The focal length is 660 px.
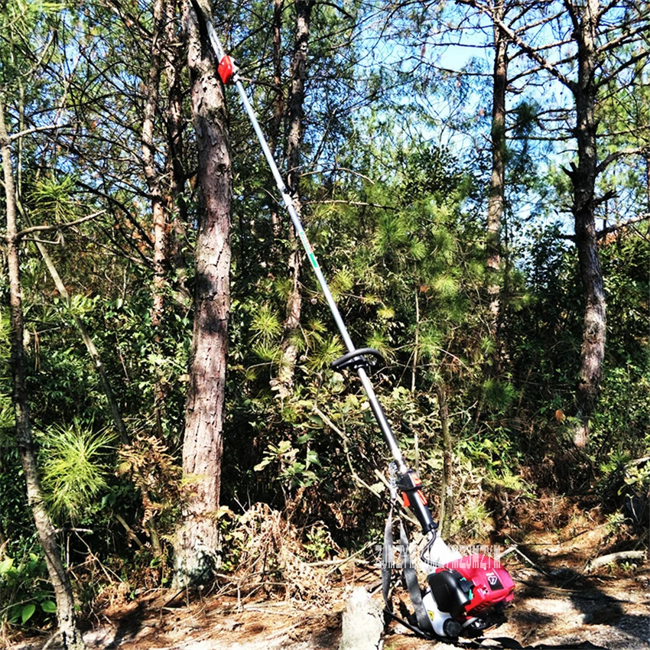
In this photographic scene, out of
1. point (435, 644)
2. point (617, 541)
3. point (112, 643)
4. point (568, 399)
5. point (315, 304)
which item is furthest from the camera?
point (568, 399)

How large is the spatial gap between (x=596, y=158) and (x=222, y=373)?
185 inches

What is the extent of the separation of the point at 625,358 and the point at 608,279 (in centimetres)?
103

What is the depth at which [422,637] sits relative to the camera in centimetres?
252

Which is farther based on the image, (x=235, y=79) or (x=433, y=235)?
(x=433, y=235)

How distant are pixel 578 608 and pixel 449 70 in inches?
233

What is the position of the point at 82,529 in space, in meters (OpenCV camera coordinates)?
(-1.48, 1.24, 4.03)

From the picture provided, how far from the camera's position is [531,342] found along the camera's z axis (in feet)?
24.1

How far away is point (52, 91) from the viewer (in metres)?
6.19

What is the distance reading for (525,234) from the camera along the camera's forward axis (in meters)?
7.94

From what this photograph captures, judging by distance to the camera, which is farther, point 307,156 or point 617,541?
point 307,156

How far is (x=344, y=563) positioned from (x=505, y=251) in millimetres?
3917

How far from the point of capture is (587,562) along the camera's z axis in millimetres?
4332

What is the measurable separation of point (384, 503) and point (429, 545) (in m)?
2.54

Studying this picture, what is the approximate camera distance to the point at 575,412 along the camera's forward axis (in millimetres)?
6617

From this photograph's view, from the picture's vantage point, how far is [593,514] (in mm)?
5254

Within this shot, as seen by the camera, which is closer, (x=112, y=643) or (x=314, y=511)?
(x=112, y=643)

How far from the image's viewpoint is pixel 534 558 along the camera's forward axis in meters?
4.72

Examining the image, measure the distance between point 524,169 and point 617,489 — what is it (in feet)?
11.8

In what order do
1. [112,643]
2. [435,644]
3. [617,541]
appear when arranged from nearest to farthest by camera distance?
[435,644] < [112,643] < [617,541]

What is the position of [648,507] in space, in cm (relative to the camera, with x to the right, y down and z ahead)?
(224, 127, 460)

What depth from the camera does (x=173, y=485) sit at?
156 inches

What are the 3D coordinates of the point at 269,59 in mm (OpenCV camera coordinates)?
(-612, -2934, 7316)
